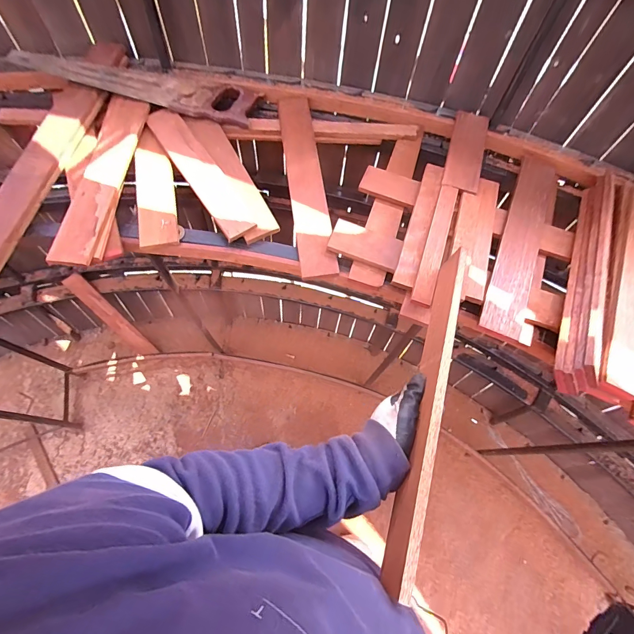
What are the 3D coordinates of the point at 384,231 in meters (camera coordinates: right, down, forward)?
(0.123, -0.156, 0.627)

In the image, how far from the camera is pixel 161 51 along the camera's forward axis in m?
0.725

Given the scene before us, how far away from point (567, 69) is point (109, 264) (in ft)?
4.298

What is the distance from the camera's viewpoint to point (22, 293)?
3.857 feet

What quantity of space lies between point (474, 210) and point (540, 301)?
190 millimetres

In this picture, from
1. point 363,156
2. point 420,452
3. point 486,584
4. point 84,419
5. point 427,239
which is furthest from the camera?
point 84,419

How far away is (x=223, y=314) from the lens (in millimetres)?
1402

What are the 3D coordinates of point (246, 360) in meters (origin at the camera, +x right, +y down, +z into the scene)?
(-0.278, 0.175, 1.377)

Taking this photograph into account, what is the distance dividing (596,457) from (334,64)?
1317 mm

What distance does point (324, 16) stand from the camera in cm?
66.6

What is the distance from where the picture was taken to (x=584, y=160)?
71.6cm

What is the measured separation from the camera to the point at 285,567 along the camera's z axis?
255 millimetres

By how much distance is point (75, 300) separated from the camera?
1.232 metres

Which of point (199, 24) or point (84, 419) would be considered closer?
point (199, 24)

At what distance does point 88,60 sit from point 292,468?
34.44 inches

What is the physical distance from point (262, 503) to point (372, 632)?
139 millimetres

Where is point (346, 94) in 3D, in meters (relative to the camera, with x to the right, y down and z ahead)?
(0.064, -0.478, 0.746)

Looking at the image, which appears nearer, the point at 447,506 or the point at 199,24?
the point at 199,24

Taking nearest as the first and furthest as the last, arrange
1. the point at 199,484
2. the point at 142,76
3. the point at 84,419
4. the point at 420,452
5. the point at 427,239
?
the point at 199,484, the point at 420,452, the point at 427,239, the point at 142,76, the point at 84,419

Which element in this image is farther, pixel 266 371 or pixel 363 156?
pixel 266 371

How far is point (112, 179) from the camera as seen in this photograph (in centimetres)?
60.8

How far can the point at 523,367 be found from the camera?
1103mm

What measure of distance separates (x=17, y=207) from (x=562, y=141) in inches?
40.43
